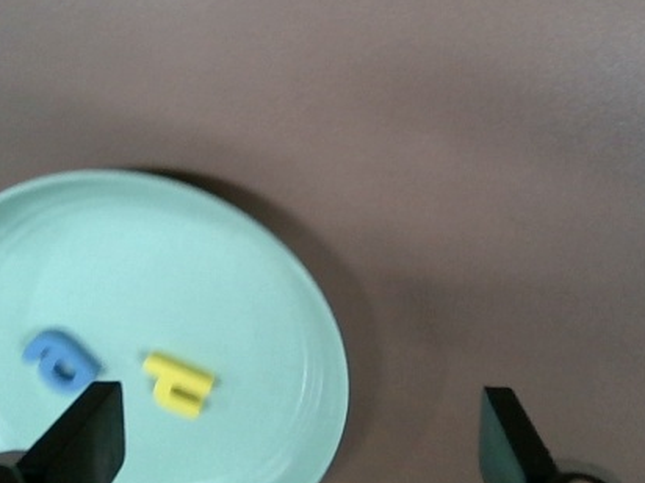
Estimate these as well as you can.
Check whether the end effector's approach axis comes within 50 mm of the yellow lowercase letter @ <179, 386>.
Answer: No
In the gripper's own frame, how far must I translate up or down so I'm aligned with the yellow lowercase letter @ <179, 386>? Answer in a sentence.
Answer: In the end effector's frame, the vertical correction needed to align with the yellow lowercase letter @ <179, 386> is 46 mm down.
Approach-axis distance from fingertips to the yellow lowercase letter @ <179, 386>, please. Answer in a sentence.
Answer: The fingertips would draw level with the yellow lowercase letter @ <179, 386> after a forward move of 127 mm.
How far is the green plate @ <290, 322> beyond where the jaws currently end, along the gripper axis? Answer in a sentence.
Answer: Counting only the direction the gripper points, the green plate @ <290, 322> is ahead of the jaw tips by 117 mm.
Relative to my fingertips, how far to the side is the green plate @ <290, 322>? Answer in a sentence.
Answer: Centering the tool tip on the green plate @ <290, 322> calls for a sideways translation of 14 mm left.
